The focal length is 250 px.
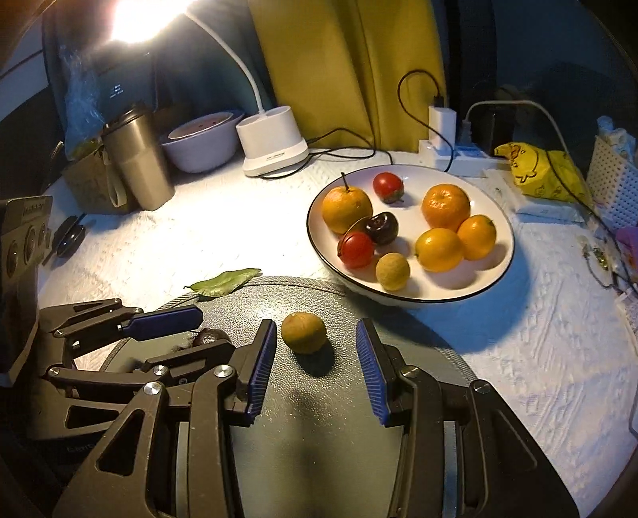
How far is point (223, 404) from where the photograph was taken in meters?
0.065

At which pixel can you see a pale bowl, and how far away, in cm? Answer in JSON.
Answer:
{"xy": [199, 146], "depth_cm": 31.7}

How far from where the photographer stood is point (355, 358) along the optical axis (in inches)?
5.51

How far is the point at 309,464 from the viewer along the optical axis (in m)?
0.098

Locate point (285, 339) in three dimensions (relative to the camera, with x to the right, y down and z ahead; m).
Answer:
(-0.018, 0.046, 0.138)

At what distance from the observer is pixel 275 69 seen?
0.290 metres

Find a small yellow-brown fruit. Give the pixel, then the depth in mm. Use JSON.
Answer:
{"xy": [303, 333], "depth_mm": 133}

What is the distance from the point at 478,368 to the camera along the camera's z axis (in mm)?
120

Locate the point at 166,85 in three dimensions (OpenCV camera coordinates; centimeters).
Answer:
(-31.0, -36.3, 34.0)

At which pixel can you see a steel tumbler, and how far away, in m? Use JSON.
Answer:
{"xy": [138, 159], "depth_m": 0.258}

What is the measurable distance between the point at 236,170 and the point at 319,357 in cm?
32.9

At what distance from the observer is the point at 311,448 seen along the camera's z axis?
10.5 centimetres

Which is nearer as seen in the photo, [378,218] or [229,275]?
[378,218]

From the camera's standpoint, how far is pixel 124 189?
289mm

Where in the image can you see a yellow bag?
(538, 169)

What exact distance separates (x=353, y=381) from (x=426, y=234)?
110 mm

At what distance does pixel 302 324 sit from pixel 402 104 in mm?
315

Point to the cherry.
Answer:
[207, 338]

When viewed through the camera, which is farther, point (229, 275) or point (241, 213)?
point (241, 213)

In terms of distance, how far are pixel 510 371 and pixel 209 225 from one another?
0.316m

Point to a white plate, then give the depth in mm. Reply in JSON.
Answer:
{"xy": [495, 275], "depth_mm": 135}

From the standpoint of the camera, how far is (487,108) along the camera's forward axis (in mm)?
217
